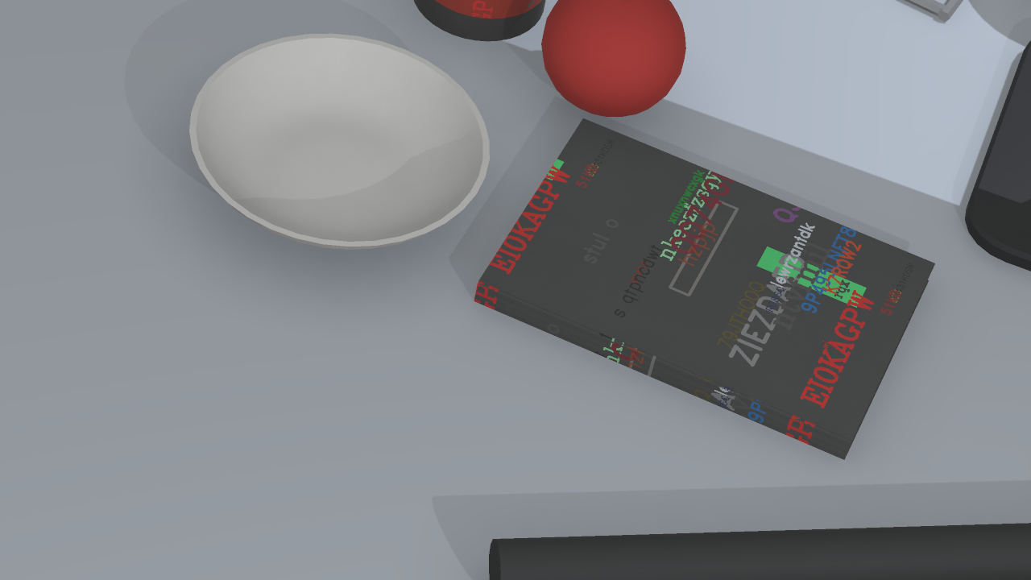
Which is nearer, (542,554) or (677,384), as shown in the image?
(542,554)

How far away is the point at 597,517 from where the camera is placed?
1149 millimetres

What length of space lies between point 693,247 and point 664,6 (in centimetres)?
12.1

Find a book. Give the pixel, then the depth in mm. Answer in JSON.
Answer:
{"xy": [708, 286], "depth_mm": 1231}

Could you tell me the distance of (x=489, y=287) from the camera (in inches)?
47.70

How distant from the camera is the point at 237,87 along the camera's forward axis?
126.4 centimetres

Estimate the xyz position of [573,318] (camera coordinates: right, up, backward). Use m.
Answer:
(0.025, -0.013, -1.205)

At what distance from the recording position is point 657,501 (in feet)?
3.803

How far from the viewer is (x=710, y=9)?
137.8 cm

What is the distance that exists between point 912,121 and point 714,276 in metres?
0.170

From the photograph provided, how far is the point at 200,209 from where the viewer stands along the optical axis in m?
1.234

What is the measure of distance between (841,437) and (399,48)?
0.927ft

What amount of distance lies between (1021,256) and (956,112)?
10.5cm

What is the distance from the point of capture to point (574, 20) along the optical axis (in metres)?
1.276

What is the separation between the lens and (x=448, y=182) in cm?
125.2

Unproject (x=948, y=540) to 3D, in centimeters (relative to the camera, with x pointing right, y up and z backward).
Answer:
(17.9, -10.4, -113.5)

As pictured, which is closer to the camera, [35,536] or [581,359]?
[35,536]

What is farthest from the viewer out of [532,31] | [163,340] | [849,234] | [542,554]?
[532,31]
